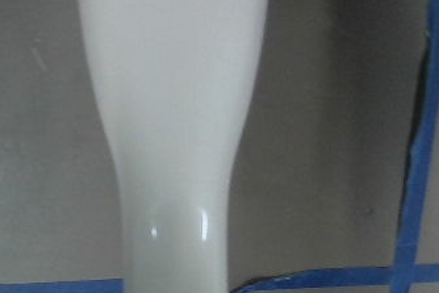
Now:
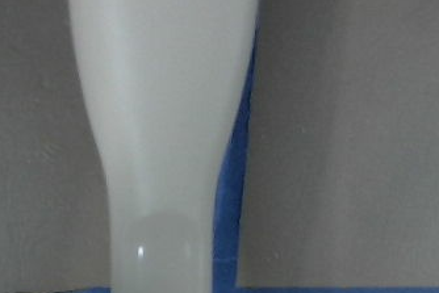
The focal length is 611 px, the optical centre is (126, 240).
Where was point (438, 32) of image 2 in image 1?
out of view
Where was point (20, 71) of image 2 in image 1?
[272, 121]
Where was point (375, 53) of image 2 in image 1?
out of view
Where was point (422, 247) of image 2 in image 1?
out of view
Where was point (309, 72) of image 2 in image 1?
out of view
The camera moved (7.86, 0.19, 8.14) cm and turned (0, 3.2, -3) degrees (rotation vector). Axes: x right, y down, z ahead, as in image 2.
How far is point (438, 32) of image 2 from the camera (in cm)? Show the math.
Match in image 1: out of view, so can't triangulate
Estimated depth: about 16.9 cm
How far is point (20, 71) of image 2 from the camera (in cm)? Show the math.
Match in image 1: (272, 121)
Lens distortion: small
With the camera's turn undone = (272, 121) rotated by (0, -3.2, 3) degrees = (242, 129)
Parallax in x = 242 - 20 = 222 px
Pixels from centre = 242 - 126 = 116 px
Depth = (focal length * move right - pixels from centre * move ahead) / parallax = (611 * 7.86 - 116 * 8.14) / 222 = (4802.46 - 944.24) / 222 = 3858.22 / 222 = 17.4 cm
